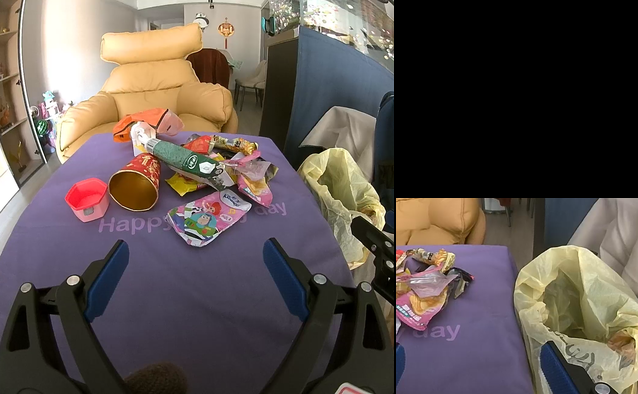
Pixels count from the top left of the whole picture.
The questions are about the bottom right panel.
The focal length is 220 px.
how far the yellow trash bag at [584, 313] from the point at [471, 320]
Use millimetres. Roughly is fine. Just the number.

176

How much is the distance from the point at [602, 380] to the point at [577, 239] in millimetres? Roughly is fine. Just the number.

450

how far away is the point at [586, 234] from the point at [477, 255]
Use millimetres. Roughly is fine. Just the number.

317

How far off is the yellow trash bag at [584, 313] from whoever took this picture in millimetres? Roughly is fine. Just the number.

336

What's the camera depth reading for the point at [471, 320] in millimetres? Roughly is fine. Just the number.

287

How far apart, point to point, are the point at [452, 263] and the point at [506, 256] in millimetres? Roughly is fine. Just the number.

147

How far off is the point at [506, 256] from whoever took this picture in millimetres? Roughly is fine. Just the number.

466

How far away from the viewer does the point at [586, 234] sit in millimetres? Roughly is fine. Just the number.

576

